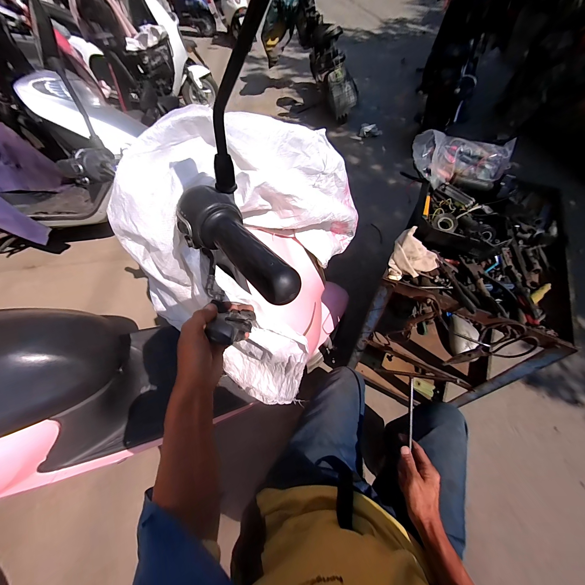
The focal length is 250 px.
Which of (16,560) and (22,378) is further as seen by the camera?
(16,560)

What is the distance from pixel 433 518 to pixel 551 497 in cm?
87.8

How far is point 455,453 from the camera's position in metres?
0.568

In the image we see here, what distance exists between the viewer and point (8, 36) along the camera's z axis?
0.915 metres

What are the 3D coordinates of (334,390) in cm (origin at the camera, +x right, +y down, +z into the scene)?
(11.7, 27.1, 69.3)

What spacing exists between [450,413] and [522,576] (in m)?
0.655

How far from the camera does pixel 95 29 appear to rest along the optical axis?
1.390m

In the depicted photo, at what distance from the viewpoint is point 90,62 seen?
184.4 cm

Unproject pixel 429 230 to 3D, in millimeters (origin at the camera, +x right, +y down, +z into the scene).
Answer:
(335, -153, 614)

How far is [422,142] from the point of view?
2.315 ft

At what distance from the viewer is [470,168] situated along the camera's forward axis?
69.2 centimetres

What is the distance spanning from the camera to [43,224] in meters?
1.303

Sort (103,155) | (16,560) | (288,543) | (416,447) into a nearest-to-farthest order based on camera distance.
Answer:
(288,543), (103,155), (416,447), (16,560)

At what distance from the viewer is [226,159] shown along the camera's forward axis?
248mm

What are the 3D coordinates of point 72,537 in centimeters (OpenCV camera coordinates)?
(-76.0, 84.6, 86.6)

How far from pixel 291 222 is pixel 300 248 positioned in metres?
0.099

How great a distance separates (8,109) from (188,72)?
1.295m

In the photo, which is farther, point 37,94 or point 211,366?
point 37,94

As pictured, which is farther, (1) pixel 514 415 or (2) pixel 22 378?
(1) pixel 514 415

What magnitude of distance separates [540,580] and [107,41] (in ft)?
9.835

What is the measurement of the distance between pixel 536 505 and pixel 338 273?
47.75 inches

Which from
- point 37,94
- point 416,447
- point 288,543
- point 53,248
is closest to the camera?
point 288,543

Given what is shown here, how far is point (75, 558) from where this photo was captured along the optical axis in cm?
84.6
